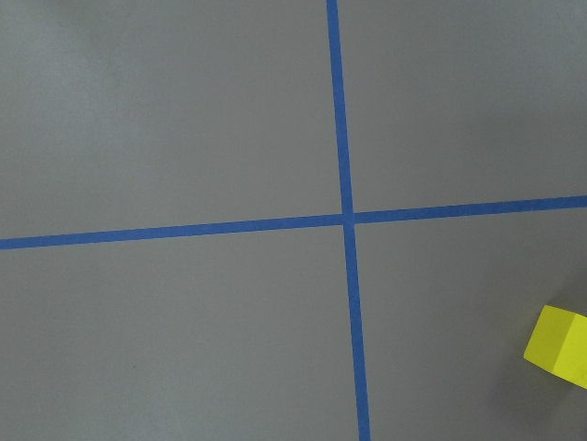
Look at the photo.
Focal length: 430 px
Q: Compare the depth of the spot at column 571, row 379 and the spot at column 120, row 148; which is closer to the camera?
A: spot at column 571, row 379
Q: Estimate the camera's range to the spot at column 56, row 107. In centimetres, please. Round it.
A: 42
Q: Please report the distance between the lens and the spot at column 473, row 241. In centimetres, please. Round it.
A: 38
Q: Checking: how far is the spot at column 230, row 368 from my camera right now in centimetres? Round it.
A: 39
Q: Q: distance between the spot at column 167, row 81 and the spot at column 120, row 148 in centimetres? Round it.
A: 8
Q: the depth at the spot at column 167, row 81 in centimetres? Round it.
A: 41
